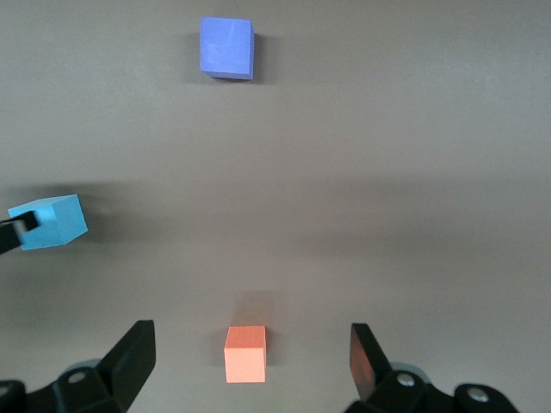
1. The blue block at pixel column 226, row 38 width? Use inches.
I'd say 2.5in.
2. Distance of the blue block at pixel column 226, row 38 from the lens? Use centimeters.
Roughly 39.1cm from the viewpoint.
